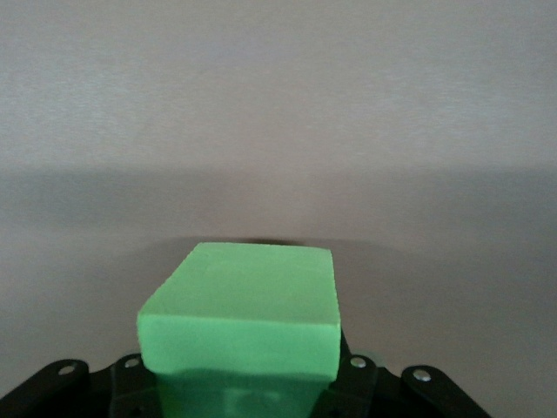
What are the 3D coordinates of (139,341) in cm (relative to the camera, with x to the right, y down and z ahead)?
(-4.2, 3.8, 9.9)

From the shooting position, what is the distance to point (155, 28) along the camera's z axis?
0.522 ft

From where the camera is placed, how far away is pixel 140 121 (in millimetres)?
167

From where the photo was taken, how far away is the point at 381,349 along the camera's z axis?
189 millimetres

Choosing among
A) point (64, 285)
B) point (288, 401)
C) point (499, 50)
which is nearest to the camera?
point (288, 401)

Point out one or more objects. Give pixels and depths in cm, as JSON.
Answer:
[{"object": "green block", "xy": [244, 312], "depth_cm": 9.8}]

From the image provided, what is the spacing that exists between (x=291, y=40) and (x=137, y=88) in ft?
0.259

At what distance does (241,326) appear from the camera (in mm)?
95

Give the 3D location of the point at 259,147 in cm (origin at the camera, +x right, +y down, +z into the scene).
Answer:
(-1.1, -3.3, 16.9)

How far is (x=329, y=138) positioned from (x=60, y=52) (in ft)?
0.450

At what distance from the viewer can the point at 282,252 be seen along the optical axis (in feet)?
0.483

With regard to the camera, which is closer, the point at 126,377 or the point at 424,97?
the point at 126,377

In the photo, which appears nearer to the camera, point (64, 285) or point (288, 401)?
point (288, 401)

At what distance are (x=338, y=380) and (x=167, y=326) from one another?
53mm

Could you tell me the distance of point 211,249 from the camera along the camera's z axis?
0.146 meters

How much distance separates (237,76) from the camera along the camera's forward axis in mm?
163

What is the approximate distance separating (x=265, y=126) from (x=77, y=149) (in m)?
0.096

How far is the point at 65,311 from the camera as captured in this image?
18.8 cm
